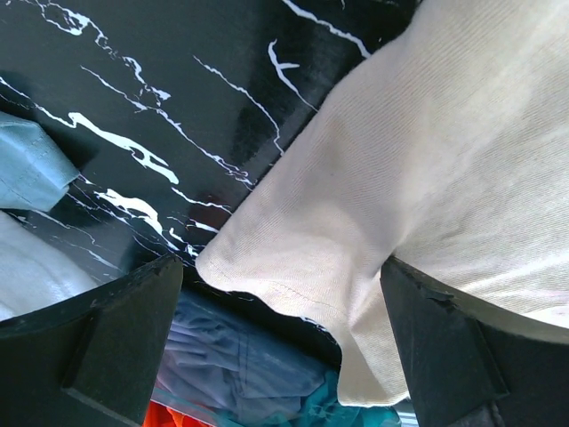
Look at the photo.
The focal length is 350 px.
Input: I'd like the distance from the camera to the white towel at (431, 160). I need it in millimeters. Roughly is fine.
Output: ~101mm
